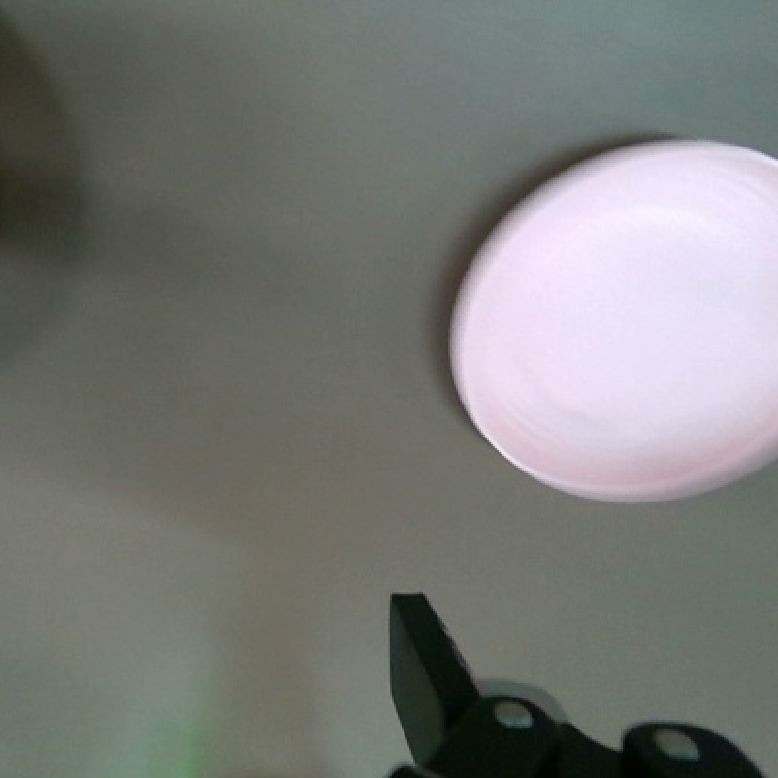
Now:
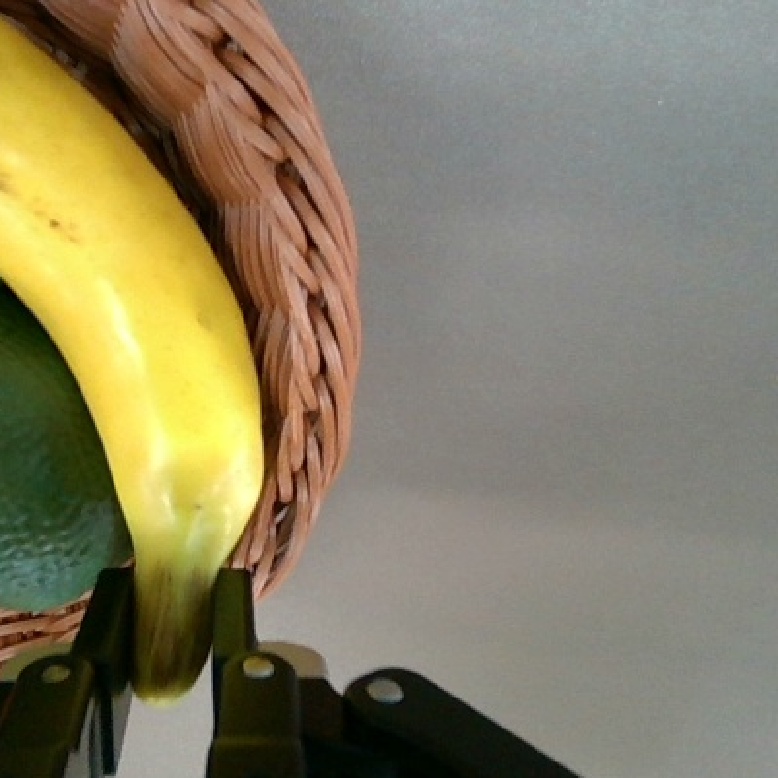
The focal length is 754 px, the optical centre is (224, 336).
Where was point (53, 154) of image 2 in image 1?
out of view
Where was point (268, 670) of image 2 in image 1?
on the gripper
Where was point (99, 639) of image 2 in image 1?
on the gripper
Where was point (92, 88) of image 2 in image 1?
out of view
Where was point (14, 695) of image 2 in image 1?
on the gripper
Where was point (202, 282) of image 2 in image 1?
out of view
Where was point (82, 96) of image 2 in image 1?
out of view
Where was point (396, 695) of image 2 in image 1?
on the gripper
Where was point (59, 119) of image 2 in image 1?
out of view
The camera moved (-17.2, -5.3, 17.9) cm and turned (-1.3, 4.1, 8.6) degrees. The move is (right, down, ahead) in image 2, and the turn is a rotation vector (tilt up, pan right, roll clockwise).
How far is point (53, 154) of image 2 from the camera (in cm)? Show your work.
In image 1: out of view, so can't triangulate
Estimated depth ≈ 13.0 cm
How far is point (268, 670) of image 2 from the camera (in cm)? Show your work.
In image 1: it moves with the camera, so can't triangulate
Estimated depth ≈ 11.6 cm
